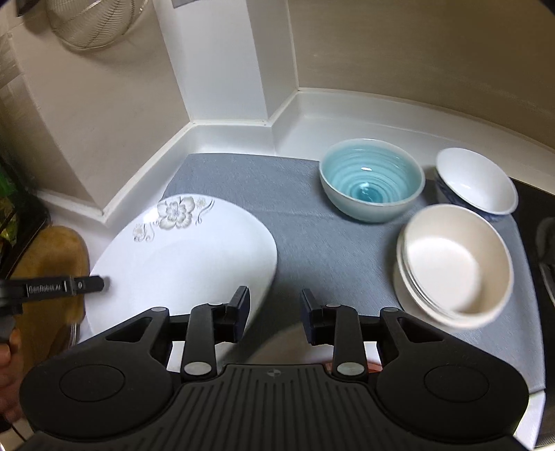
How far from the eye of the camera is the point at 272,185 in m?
0.340

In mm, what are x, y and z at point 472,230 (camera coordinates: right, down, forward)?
(211, -1, 216)

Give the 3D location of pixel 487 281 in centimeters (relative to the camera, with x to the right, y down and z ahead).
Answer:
(21.6, 5.1, 19.3)

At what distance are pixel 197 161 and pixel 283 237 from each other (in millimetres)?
198

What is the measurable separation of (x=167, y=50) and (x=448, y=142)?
509mm

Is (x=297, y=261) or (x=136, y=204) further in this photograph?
(x=136, y=204)

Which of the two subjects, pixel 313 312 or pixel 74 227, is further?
pixel 74 227

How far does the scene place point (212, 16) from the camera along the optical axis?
253mm

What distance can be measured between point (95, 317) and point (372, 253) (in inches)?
11.56

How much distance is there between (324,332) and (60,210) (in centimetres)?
48.6

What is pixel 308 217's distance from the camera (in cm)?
30.1

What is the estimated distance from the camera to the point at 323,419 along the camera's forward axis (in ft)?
0.132

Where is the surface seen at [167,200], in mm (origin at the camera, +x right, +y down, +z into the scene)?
(-129, -37, 296)

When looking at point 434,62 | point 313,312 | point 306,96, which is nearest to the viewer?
point 313,312

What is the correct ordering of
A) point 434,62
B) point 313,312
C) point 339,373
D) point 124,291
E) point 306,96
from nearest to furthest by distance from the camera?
point 339,373
point 313,312
point 124,291
point 434,62
point 306,96

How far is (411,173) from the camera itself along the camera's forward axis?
0.275 m

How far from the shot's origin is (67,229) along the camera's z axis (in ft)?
1.127

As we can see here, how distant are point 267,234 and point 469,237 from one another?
8.67 inches

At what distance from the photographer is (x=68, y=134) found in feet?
0.702

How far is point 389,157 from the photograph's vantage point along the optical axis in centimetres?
30.0

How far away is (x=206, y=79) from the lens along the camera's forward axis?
0.340 metres

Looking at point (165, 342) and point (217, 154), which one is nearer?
point (165, 342)

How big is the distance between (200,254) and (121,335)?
20.0 centimetres
